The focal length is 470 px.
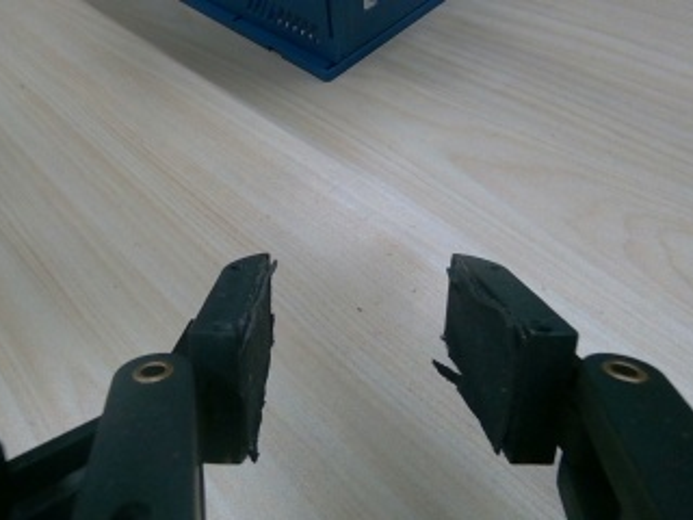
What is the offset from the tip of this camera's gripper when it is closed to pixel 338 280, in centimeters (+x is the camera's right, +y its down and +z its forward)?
(-0.5, 0.0, 7.3)

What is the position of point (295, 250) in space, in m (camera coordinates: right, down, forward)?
(-0.021, -0.004, 0.195)

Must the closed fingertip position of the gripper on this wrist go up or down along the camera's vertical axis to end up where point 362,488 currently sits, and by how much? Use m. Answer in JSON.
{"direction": "down", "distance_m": 0.062}

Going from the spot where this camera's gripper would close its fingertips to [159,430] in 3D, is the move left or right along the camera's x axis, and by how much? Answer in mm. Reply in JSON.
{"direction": "left", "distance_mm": 25}

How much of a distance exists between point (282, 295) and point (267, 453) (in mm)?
59

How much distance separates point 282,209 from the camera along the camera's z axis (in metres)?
0.207

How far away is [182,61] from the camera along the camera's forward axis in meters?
0.273

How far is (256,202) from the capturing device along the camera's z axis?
0.210 meters

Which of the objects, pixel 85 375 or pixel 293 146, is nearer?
pixel 85 375

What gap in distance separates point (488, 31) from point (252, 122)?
0.471 feet

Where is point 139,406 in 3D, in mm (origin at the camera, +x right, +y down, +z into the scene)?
(-27, 19, 60)

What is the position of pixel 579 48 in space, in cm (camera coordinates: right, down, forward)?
(12.3, -11.2, 25.5)

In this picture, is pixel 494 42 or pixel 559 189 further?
pixel 494 42

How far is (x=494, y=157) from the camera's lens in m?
0.216

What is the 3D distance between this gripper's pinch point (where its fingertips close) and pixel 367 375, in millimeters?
61

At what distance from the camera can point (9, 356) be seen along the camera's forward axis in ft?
0.575

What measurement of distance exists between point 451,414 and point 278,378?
0.060 m

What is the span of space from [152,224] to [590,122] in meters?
0.207

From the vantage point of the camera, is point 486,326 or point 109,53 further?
point 109,53

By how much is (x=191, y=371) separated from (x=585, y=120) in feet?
0.729

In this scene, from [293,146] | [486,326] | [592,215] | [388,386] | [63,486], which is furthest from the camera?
[293,146]

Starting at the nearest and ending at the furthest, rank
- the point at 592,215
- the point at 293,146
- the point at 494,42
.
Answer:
the point at 592,215 → the point at 293,146 → the point at 494,42

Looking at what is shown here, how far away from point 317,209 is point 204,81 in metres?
0.118

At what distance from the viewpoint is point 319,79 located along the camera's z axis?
25.5 cm

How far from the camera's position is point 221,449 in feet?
0.237

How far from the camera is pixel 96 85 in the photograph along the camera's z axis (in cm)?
26.7

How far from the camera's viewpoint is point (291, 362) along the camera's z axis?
0.552 ft
